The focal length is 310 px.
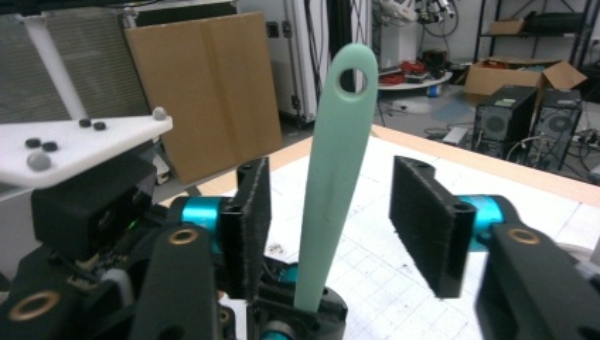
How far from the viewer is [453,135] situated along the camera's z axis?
1758mm

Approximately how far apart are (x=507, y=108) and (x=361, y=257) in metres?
1.500

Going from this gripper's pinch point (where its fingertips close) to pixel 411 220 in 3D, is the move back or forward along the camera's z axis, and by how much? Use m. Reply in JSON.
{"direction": "back", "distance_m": 0.023}

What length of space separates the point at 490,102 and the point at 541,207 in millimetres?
1389

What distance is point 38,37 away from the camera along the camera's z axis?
1582mm

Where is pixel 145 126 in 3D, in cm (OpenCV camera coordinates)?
(-6.5, -1.8, 12.8)

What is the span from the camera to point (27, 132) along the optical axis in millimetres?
111

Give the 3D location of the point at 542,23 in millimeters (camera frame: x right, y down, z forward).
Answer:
(1973, -1186, 2484)

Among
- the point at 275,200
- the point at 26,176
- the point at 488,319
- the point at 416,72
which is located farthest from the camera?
the point at 416,72

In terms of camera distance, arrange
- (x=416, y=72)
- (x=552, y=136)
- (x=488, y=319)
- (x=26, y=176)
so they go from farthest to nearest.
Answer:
(x=416, y=72)
(x=552, y=136)
(x=26, y=176)
(x=488, y=319)

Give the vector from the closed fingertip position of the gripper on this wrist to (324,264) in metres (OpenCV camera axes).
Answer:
(0.000, 0.027, -0.004)

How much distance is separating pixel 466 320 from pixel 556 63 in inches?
114.68

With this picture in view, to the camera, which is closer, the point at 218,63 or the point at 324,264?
the point at 324,264

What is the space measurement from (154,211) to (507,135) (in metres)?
1.760

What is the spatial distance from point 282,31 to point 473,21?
2.015 metres

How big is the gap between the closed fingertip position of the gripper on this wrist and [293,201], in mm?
368

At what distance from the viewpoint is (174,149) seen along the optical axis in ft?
6.028

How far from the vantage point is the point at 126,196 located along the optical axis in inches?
4.81

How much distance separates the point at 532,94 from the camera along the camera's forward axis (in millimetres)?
1588

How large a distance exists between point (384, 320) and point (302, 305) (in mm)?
204

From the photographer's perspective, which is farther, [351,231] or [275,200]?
[275,200]

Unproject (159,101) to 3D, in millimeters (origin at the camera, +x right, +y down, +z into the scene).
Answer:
(-781, -376, 1696)

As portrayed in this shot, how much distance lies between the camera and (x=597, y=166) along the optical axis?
1.600 m

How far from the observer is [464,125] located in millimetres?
2172

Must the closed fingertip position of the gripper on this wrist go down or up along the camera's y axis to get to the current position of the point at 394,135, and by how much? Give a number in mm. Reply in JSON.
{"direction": "up", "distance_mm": 81}

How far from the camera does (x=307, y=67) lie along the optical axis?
211.5 cm
